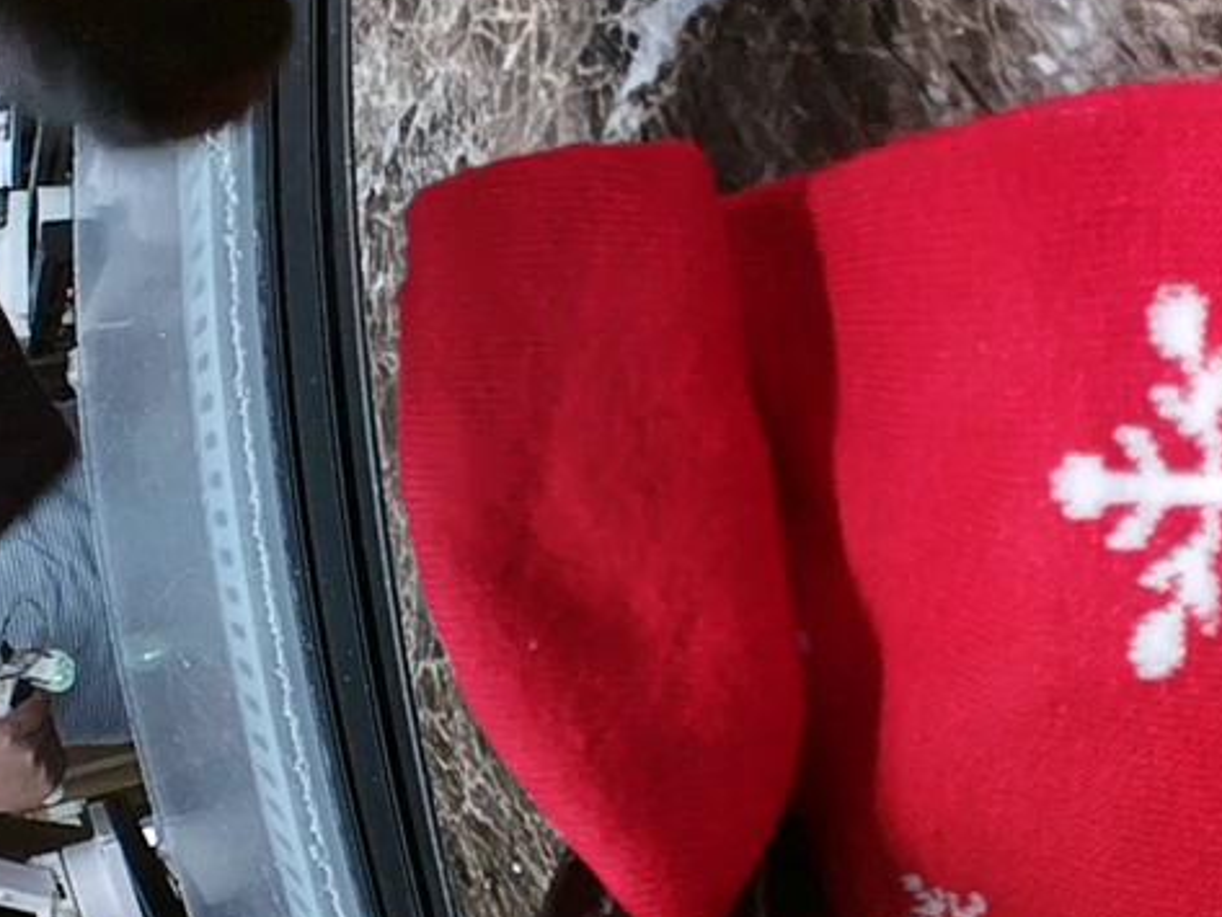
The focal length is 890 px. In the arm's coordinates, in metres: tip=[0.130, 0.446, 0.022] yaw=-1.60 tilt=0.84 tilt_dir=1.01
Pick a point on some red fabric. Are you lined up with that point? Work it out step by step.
Red fabric: at (1125, 396)
Where the gripper would land if lowered straight down: (740, 828)
Offset right in the picture ≈ 0.035 m
Offset up in the picture ≈ 0.045 m
Picture right, in the arm's axes = (cos(yaw), sin(yaw)) = (cos(-1.60), sin(-1.60)) = (-0.029, -1.000)
Picture up, in the arm's axes = (-sin(yaw), cos(yaw)) = (1.000, -0.029)
Move = offset right * picture right + offset up * picture up = 0.035 * (-0.029, -1.000) + 0.045 * (1.000, -0.029) = (0.044, -0.036) m
Target = tip + move = (0.130, 0.446) + (0.044, -0.036) = (0.174, 0.410) m
Length of the move = sqrt(0.044^2 + (-0.036)^2) = 0.057 m
Lined up (within 0.02 m)? 0.057 >= 0.02, so no
